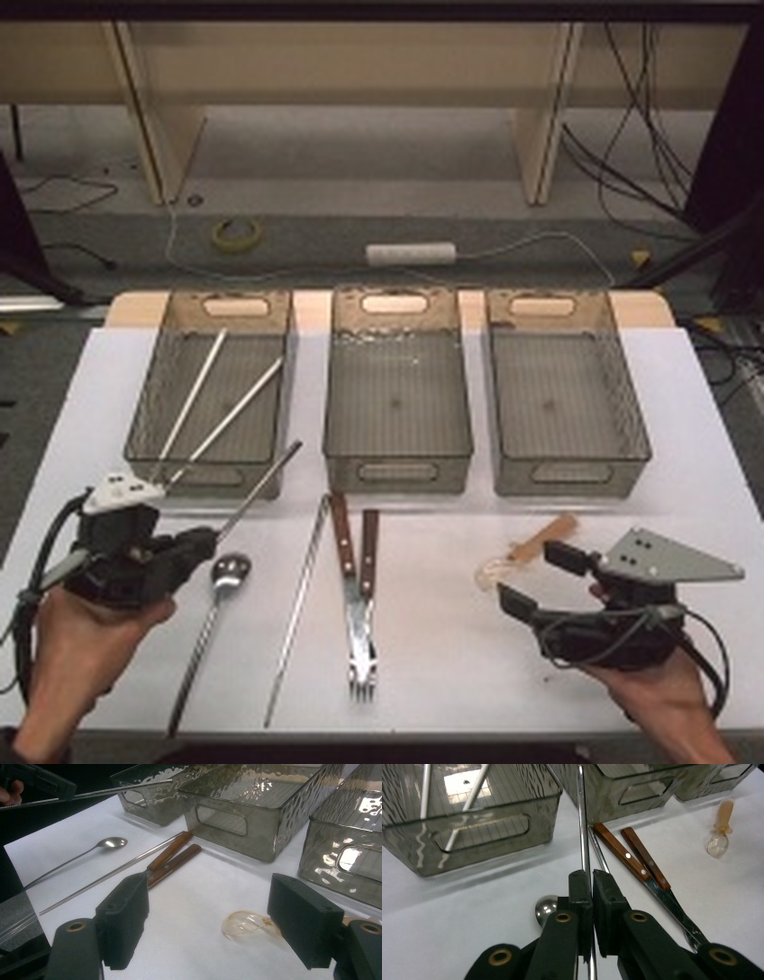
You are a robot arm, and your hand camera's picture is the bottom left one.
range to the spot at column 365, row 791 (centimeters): 32.5
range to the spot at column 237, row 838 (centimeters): 25.8
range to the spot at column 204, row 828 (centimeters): 29.3
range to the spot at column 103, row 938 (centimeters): 6.5
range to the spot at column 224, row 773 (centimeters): 34.7
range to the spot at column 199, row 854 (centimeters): 29.0
